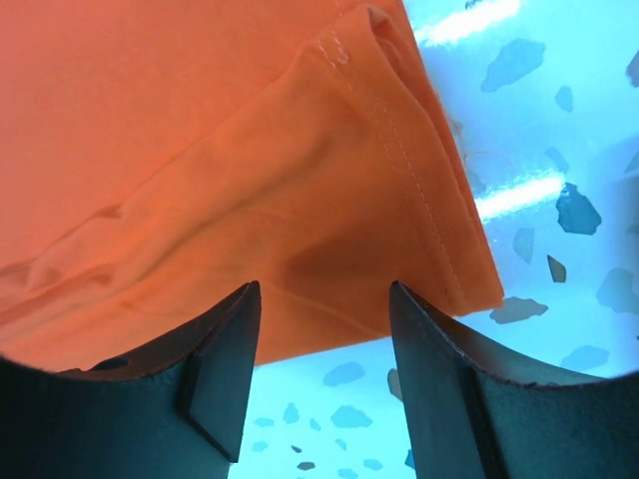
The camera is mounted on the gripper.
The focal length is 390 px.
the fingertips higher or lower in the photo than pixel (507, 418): higher
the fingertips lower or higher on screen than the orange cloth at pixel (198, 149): lower
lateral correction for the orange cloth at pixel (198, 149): 4.9 centimeters to the left
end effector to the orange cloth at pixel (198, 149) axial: 4.5 centimeters
